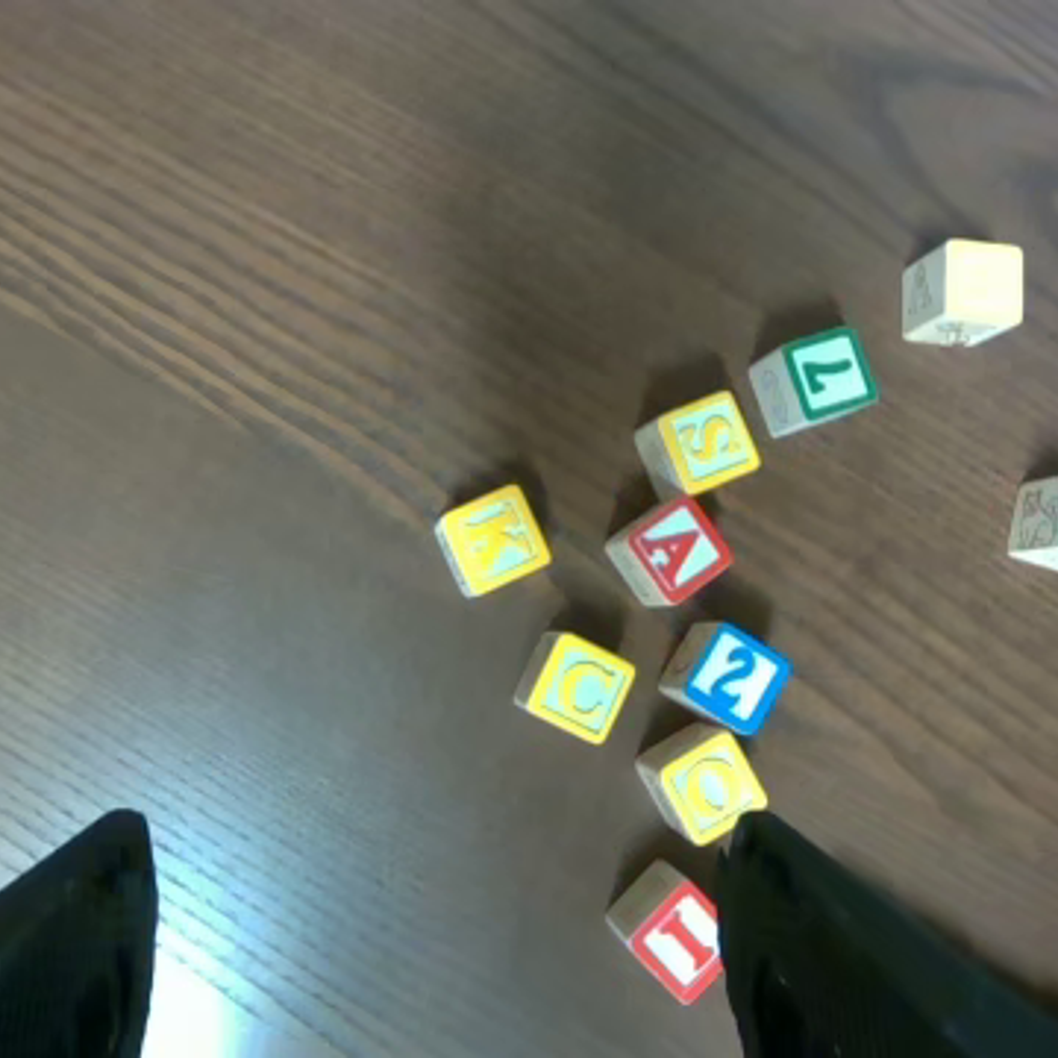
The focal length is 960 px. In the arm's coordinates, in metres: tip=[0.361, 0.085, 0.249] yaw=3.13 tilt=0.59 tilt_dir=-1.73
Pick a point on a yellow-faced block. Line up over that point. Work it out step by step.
Yellow-faced block: at (492, 542)
Where the gripper would land: (356, 709)
Error right in the picture: about 0.045 m
Error up in the picture: about 0.059 m
Picture right, in the arm's axes = (cos(yaw), sin(yaw)) = (cos(3.13), sin(3.13)) = (-1.000, 0.012)
Picture up, in the arm's axes = (-sin(yaw), cos(yaw)) = (-0.012, -1.000)
Move = error right * picture right + error up * picture up = 0.045 * (-1.000, 0.012) + 0.059 * (-0.012, -1.000) = (-0.046, -0.058) m
Target = tip + move = (0.361, 0.085) + (-0.046, -0.058) = (0.315, 0.027) m
Length of the move = sqrt((-0.046)^2 + (-0.058)^2) = 0.074 m
Lined up already (within 0.02 m)? 0.074 >= 0.02, so no
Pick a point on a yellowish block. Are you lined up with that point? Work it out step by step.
Yellowish block: at (695, 768)
Where the gripper would land: (356, 709)
Error right in the picture: about 0.115 m
Error up in the picture: about -0.019 m
Picture right, in the arm's axes = (cos(yaw), sin(yaw)) = (cos(3.13), sin(3.13)) = (-1.000, 0.012)
Picture up, in the arm's axes = (-sin(yaw), cos(yaw)) = (-0.012, -1.000)
Move = error right * picture right + error up * picture up = 0.115 * (-1.000, 0.012) + (-0.019) * (-0.012, -1.000) = (-0.115, 0.020) m
Target = tip + move = (0.361, 0.085) + (-0.115, 0.020) = (0.246, 0.105) m
Length of the move = sqrt((-0.115)^2 + 0.020^2) = 0.117 m
Lined up (within 0.02 m)? 0.117 >= 0.02, so no
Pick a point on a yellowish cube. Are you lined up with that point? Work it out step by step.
Yellowish cube: at (962, 289)
Where the gripper would land: (356, 709)
Error right in the picture: about 0.220 m
Error up in the picture: about 0.155 m
Picture right, in the arm's axes = (cos(yaw), sin(yaw)) = (cos(3.13), sin(3.13)) = (-1.000, 0.012)
Picture up, in the arm's axes = (-sin(yaw), cos(yaw)) = (-0.012, -1.000)
Move = error right * picture right + error up * picture up = 0.220 * (-1.000, 0.012) + 0.155 * (-0.012, -1.000) = (-0.222, -0.152) m
Target = tip + move = (0.361, 0.085) + (-0.222, -0.152) = (0.139, -0.067) m
Length of the move = sqrt((-0.222)^2 + (-0.152)^2) = 0.269 m
Lined up (within 0.02 m)? 0.269 >= 0.02, so no
